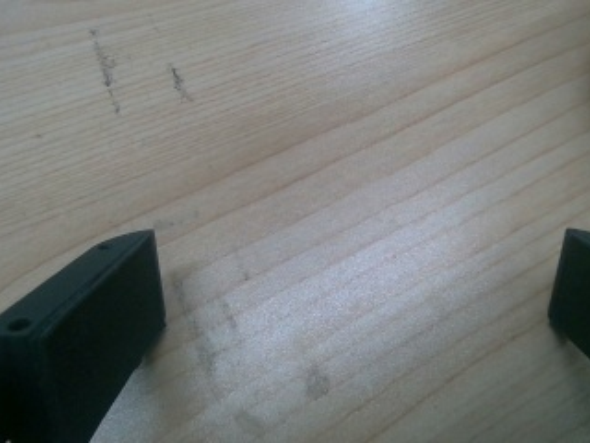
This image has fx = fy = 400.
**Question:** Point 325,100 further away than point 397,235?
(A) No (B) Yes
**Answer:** B

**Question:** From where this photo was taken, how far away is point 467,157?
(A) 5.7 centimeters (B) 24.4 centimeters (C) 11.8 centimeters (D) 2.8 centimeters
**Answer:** C

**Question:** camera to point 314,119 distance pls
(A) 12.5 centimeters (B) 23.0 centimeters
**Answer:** A

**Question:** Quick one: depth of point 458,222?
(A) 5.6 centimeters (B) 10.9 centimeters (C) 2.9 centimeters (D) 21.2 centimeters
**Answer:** B

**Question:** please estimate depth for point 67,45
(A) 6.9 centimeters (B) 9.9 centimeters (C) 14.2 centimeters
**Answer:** C

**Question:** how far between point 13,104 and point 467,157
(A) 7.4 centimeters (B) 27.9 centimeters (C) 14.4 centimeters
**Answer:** C

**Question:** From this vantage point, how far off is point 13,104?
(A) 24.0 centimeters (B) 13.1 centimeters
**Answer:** B

